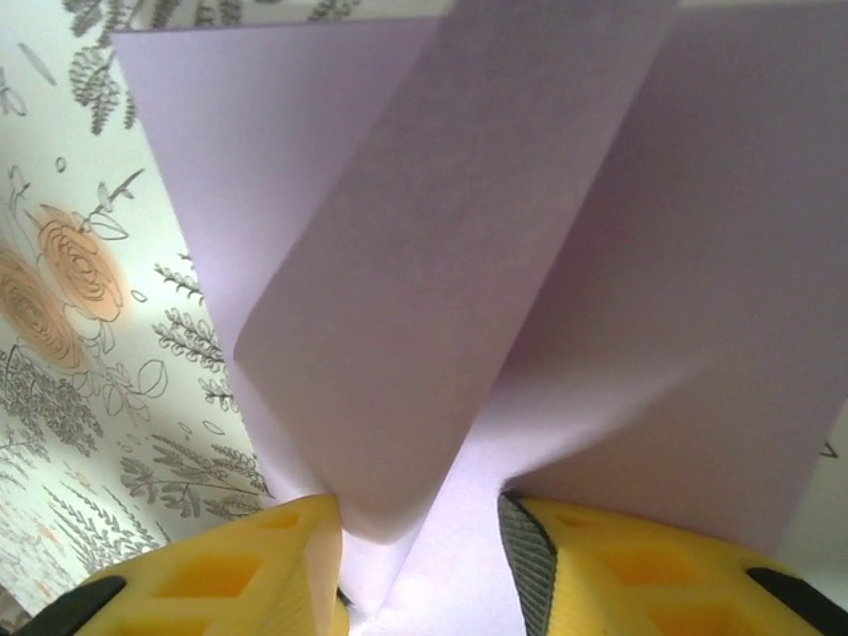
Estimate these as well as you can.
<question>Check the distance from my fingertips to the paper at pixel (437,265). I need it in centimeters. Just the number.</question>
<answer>4.8</answer>
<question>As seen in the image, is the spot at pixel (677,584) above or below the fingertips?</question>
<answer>below</answer>
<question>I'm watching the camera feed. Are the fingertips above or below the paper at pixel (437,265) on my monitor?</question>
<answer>below</answer>
